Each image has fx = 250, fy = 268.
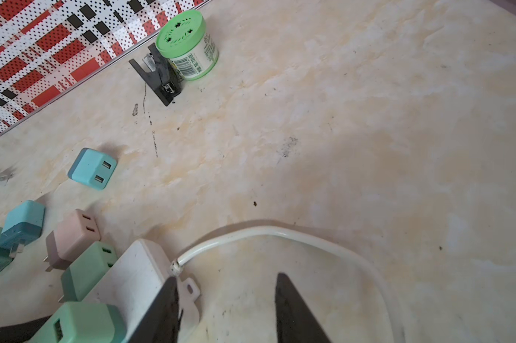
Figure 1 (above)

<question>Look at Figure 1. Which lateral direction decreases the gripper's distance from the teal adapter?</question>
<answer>left</answer>
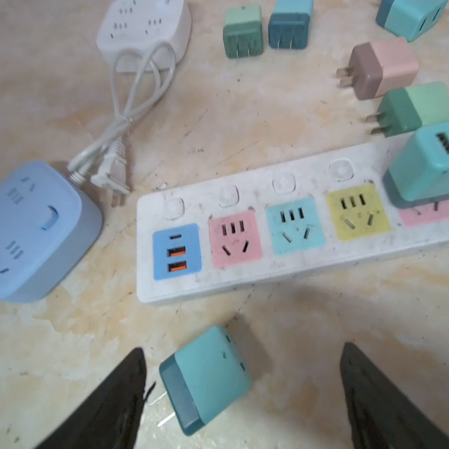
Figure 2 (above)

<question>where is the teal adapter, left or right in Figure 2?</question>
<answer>right</answer>
